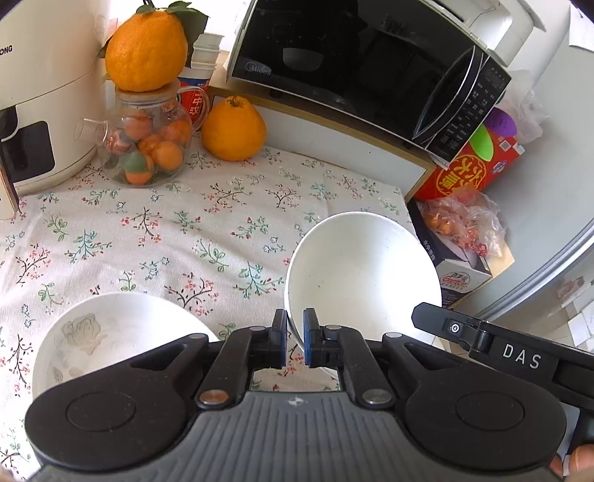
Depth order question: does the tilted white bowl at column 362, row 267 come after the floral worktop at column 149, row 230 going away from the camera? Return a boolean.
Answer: false
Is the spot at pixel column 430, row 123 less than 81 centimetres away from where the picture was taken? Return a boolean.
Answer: true
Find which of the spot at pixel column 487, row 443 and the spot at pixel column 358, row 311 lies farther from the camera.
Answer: the spot at pixel column 358, row 311
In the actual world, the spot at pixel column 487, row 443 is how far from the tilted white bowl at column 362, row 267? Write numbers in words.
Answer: sixteen centimetres
